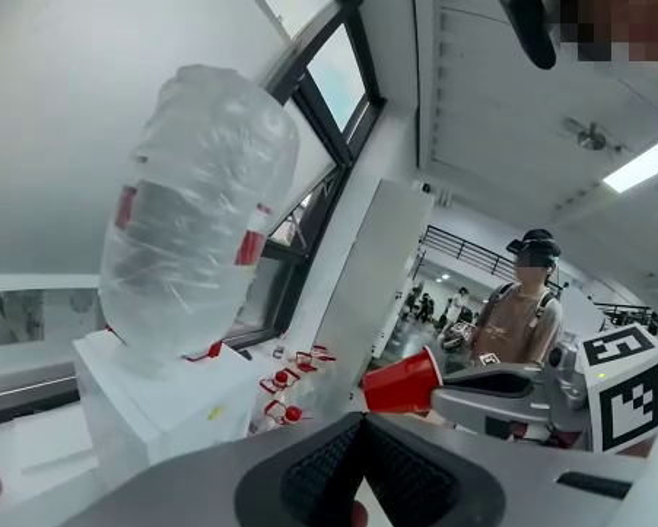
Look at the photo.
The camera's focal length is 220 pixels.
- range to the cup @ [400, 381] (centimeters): 18.0
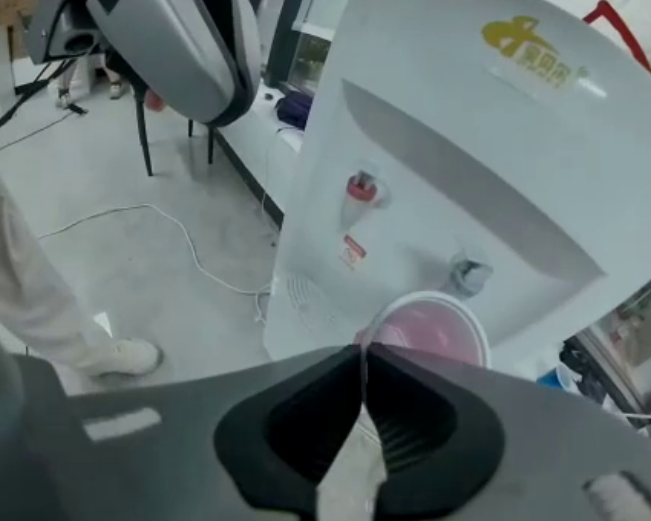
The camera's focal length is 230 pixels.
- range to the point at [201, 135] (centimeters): 125.8
